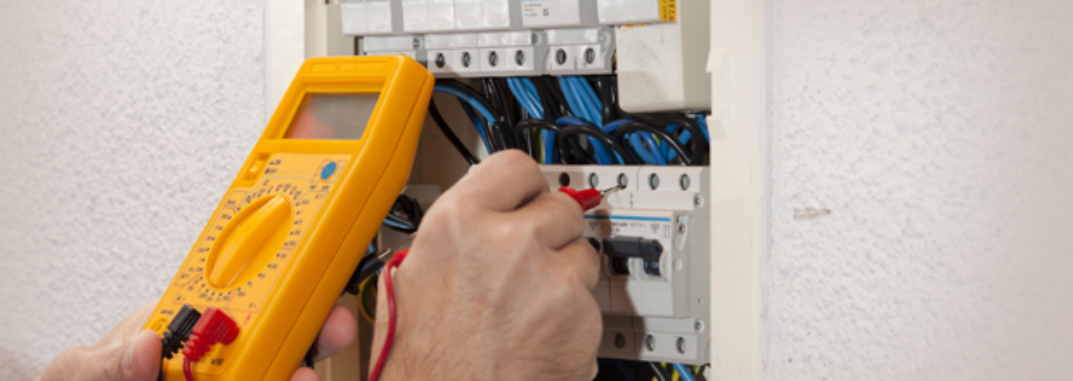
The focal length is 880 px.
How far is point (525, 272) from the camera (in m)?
0.355
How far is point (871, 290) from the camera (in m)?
0.370
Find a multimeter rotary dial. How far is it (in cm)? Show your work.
Pixel: (248, 241)
Opposite edges: (212, 284), (286, 200)
Apparent size = √((286 − 212)² + (284 − 200)²) = 112 px
Physical size ≈ 5.0 cm
Depth = focal length × physical size / apparent size = 880 × 5.0 / 112 = 39.3 cm
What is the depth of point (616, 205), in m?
0.426
